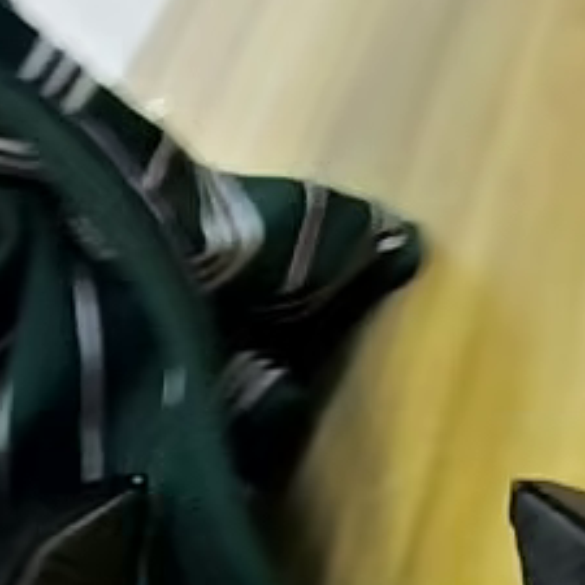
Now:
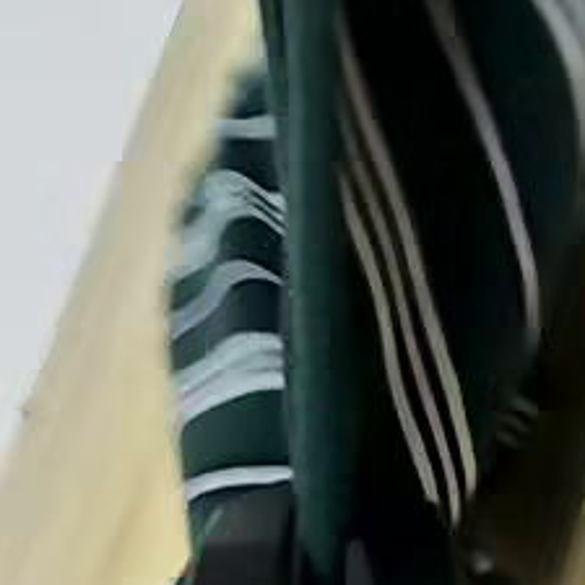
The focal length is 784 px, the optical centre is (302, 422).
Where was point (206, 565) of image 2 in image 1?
on the gripper
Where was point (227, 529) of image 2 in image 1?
on the gripper
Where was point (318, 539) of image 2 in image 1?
on the gripper
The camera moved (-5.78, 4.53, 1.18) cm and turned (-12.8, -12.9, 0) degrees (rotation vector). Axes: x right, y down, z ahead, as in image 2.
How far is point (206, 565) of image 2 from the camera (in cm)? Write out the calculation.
Match in image 1: it moves with the camera, so can't triangulate
Depth by eye ~ 7.0 cm
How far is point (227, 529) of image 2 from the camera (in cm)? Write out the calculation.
Match in image 1: it moves with the camera, so can't triangulate
Depth by eye ~ 7.5 cm
